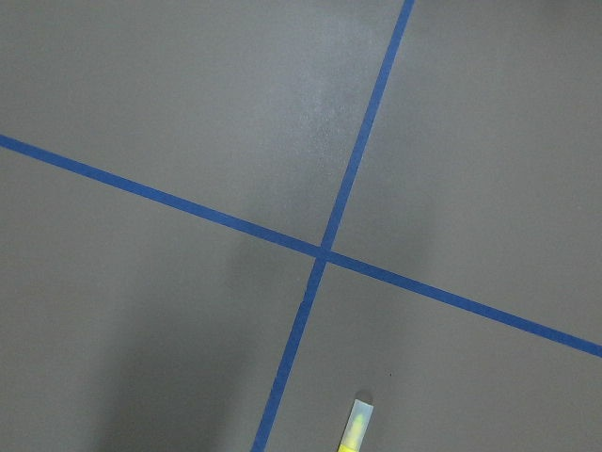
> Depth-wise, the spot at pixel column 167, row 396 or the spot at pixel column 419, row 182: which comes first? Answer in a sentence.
From the camera's viewpoint, the closer of the spot at pixel column 167, row 396 and the spot at pixel column 419, row 182 is the spot at pixel column 167, row 396.
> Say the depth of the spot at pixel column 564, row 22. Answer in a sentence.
The spot at pixel column 564, row 22 appears at a camera distance of 46.8 centimetres.
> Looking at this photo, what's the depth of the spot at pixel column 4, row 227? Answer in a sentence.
The estimated depth of the spot at pixel column 4, row 227 from the camera is 35.9 centimetres.
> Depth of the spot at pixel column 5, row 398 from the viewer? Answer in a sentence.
From the lens, the spot at pixel column 5, row 398 is about 33.0 centimetres away.
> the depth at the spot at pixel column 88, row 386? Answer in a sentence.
The image puts the spot at pixel column 88, row 386 at a depth of 33.8 centimetres.
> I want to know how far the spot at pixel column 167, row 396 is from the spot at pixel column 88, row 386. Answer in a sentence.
Measured in 3D, the distance from the spot at pixel column 167, row 396 to the spot at pixel column 88, row 386 is 6.1 centimetres.
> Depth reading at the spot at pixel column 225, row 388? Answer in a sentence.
The distance between the lens and the spot at pixel column 225, row 388 is 34.8 centimetres.
